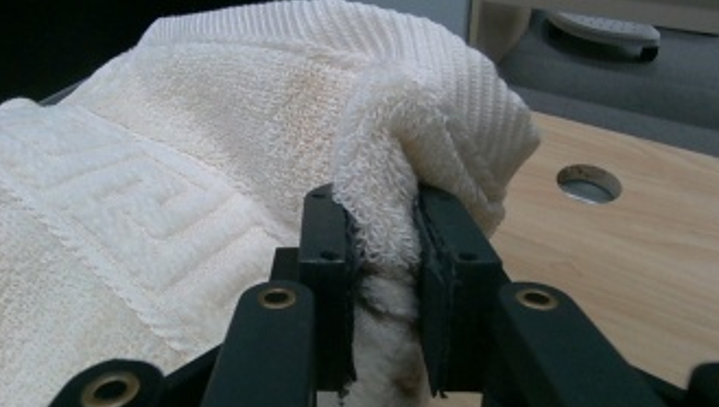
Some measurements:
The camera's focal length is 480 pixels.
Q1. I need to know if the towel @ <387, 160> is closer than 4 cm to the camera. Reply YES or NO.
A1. NO.

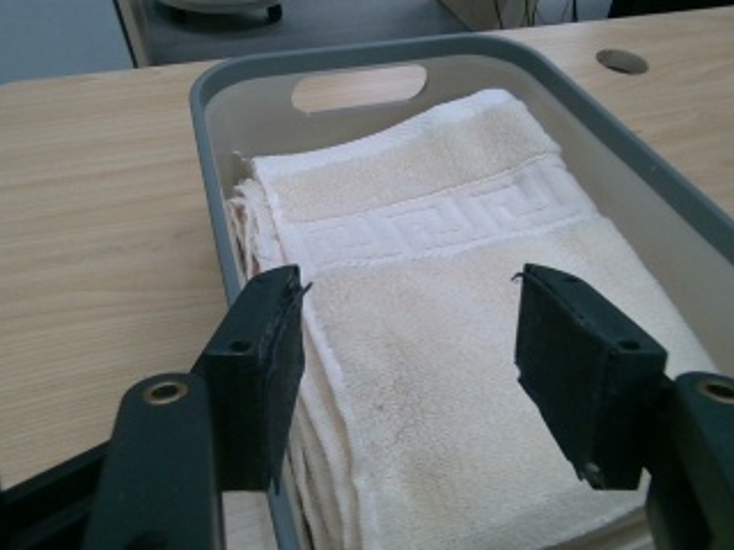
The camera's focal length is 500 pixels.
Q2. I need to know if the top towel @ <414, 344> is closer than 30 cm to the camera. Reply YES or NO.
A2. YES.

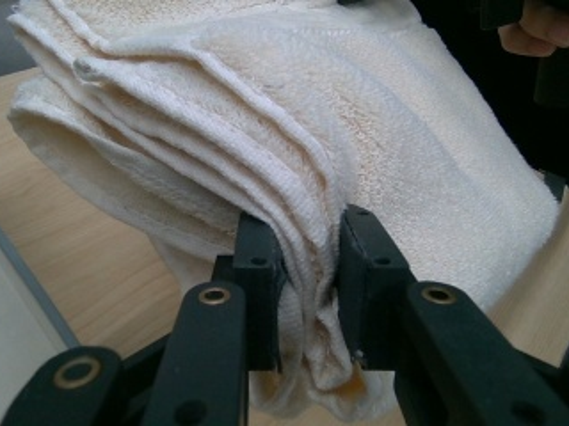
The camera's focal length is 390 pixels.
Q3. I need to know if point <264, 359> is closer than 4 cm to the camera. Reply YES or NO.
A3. NO.

